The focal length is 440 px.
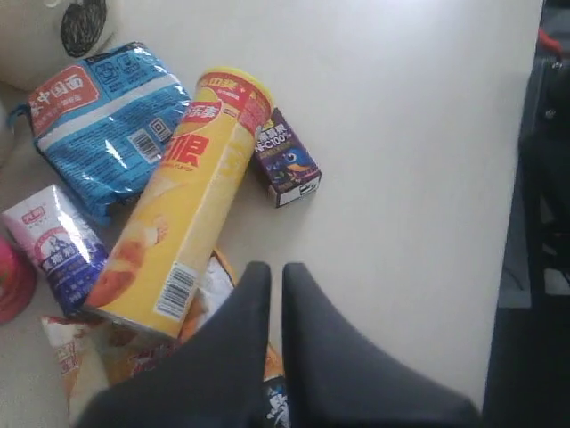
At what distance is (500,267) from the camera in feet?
1.336

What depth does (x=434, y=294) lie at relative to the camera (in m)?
0.395

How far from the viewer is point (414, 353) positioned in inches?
14.66

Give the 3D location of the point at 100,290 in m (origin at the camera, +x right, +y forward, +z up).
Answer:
(-0.120, 0.290, -0.063)

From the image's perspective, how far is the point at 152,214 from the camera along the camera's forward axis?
30.8cm

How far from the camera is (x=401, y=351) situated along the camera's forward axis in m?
0.372

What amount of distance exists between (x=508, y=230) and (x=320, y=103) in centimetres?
23.3

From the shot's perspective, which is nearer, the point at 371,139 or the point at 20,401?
the point at 20,401

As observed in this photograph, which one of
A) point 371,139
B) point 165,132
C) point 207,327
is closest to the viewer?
point 207,327

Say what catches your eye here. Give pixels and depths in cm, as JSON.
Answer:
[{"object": "yellow tube", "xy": [183, 214], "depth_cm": 31.0}]

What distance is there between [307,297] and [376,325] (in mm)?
311

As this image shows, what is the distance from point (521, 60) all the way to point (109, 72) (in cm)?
45.1

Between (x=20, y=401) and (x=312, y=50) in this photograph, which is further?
(x=312, y=50)

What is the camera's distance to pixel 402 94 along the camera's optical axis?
486 millimetres

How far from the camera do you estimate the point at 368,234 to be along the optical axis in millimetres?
415

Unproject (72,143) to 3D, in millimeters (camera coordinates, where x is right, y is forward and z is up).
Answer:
(-178, 374, 43)

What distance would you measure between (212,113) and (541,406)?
36.4 cm

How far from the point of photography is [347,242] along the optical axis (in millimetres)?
410
